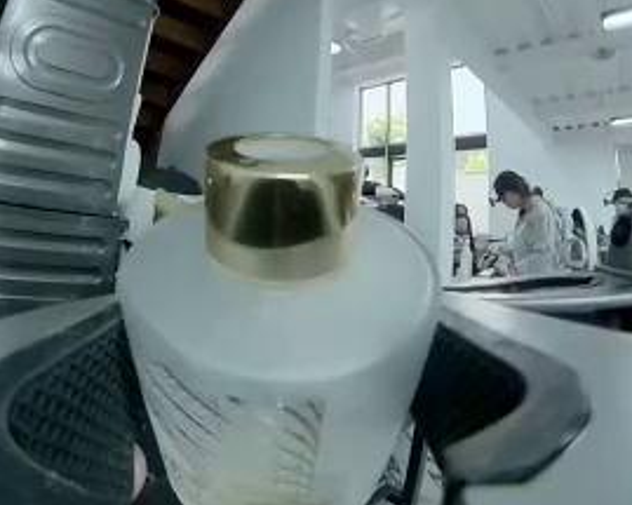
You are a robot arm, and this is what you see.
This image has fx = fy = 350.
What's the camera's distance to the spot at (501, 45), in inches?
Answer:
111.2 in
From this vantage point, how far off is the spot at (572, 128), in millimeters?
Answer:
5422 mm
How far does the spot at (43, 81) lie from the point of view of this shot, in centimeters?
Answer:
72.8 cm
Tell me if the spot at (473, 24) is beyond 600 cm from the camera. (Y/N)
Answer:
N
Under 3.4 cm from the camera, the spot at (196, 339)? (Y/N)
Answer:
N
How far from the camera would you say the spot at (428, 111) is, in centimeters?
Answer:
199.5 cm
